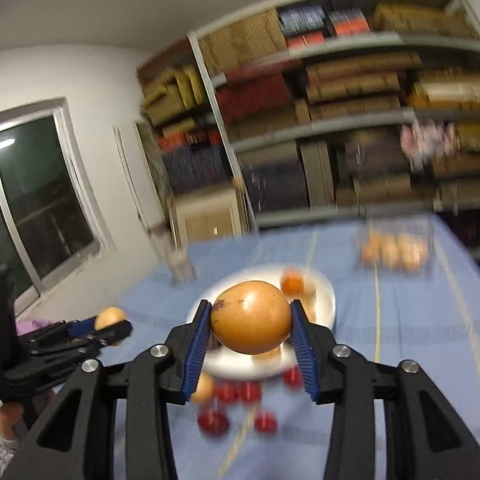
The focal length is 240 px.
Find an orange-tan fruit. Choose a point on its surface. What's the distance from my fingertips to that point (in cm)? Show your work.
Where the fingertips would meet: pixel (251, 313), depth: about 12.9 cm
Orange-tan fruit: pixel (251, 322), depth: about 10.2 cm
Forward = object depth - fingertip depth = 10.2 - 12.9 = -2.7 cm
Right of the fingertips: about 0.0 cm
Down from the fingertips: about -0.3 cm
Total distance = sqrt(forward^2 + right^2 + down^2) = sqrt((-2.7)^2 + 0.0^2 + (-0.3)^2) = 2.7 cm
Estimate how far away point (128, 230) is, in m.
1.496
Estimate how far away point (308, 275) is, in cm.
43.8
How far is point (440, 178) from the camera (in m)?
0.929
